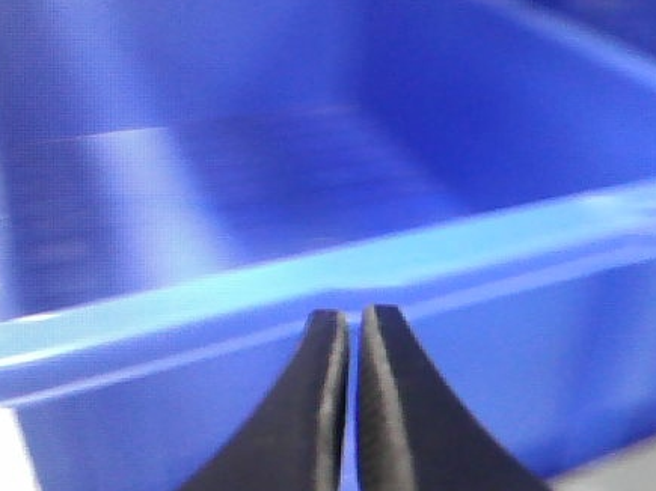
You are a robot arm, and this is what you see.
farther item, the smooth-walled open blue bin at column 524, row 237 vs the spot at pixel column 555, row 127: spot at pixel column 555, row 127
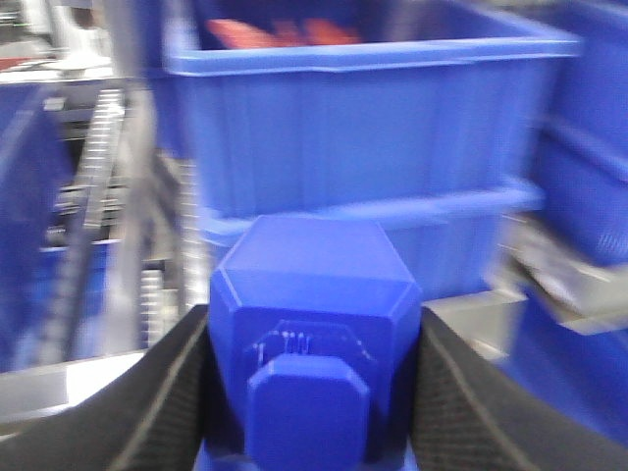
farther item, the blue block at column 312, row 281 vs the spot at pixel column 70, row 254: spot at pixel column 70, row 254
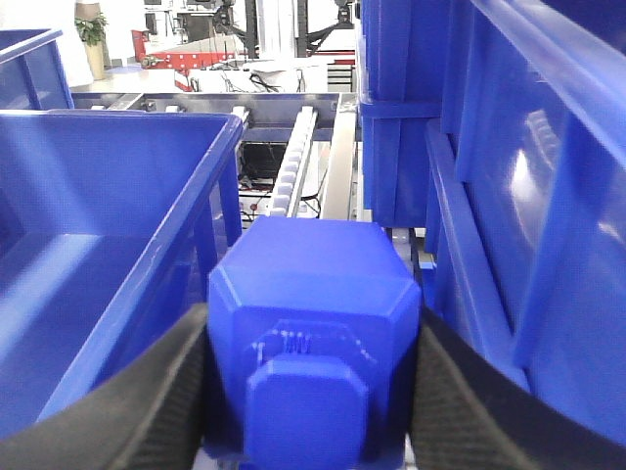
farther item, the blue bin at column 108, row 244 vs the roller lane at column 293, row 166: roller lane
